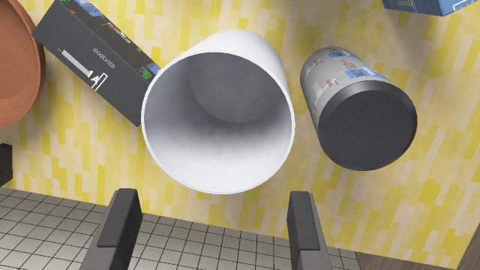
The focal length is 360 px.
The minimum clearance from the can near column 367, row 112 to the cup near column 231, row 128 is 12 millimetres.
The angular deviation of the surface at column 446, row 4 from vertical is 89 deg.
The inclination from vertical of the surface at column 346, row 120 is 90 deg.
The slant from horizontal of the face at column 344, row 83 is 89 deg.
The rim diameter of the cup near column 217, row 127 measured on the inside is 86 millimetres.
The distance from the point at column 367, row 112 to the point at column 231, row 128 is 153 millimetres.
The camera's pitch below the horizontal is 68 deg.
